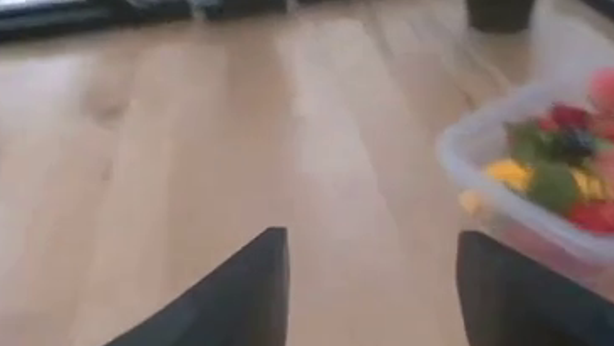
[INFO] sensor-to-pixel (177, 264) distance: 32.7 cm
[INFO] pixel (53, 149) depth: 44.2 cm
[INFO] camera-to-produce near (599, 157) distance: 29.7 cm
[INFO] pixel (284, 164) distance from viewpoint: 39.7 cm
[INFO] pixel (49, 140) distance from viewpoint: 45.4 cm
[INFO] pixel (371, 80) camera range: 48.8 cm
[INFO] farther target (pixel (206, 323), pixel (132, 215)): pixel (132, 215)
